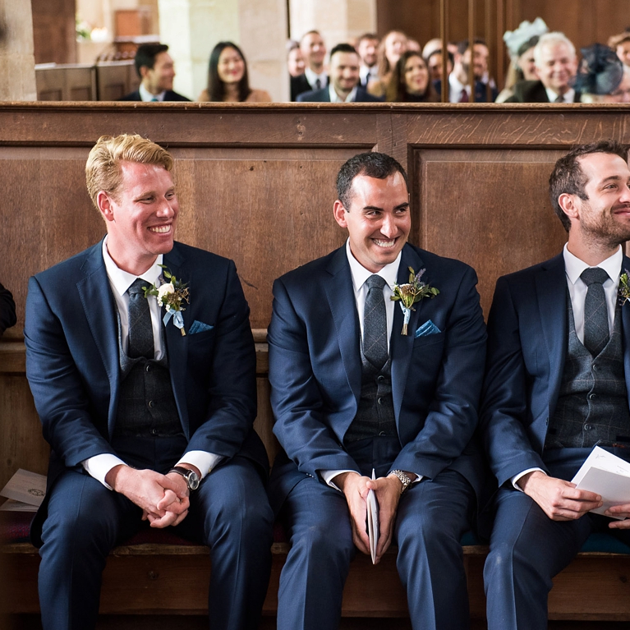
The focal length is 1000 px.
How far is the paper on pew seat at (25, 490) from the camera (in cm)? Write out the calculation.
Endpoints: (0, 492), (45, 492)
Real size ~ 14.9 cm
Apparent size = 45 - 0 = 45 px
Depth = focal length * real size / apparent size = 1000 * 14.9 / 45 = 331.1 cm
